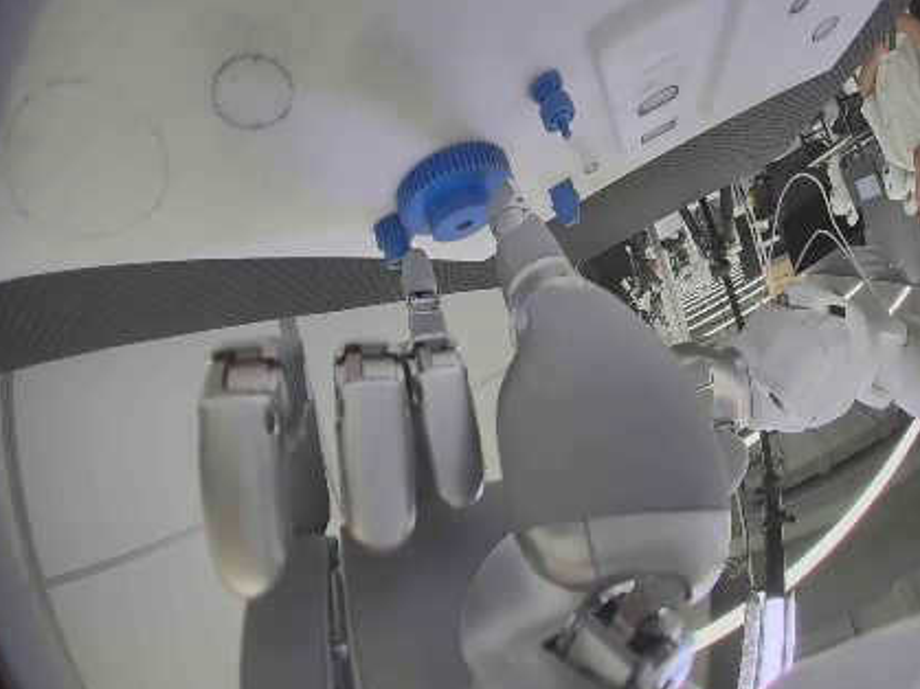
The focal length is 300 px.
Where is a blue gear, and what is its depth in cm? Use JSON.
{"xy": [446, 196], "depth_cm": 13.7}
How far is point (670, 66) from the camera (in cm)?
10.6
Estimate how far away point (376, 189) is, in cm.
13.2
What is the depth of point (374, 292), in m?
0.292
